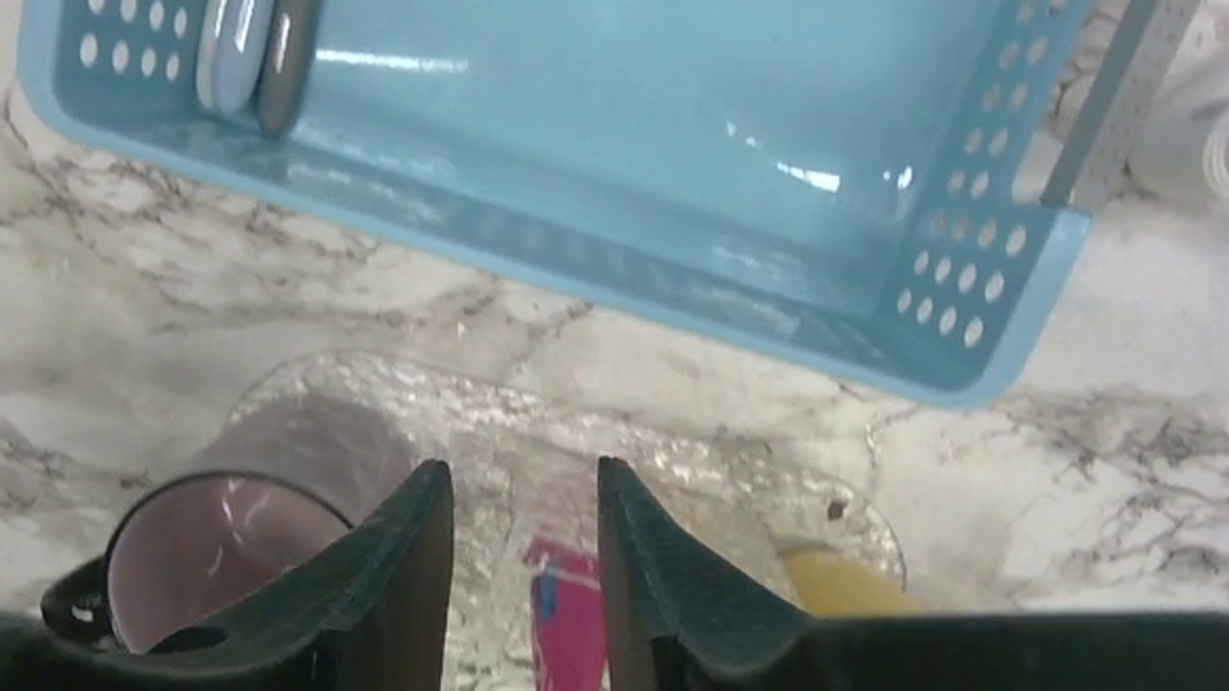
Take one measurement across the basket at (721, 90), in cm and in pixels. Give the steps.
Physical size ≈ 29.7 cm
Edge pixels: (56, 131), (1136, 131)
Apparent size = 1136 − 56 = 1080 px
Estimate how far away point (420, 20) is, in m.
0.294
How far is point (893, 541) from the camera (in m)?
0.349
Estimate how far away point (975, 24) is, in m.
0.295
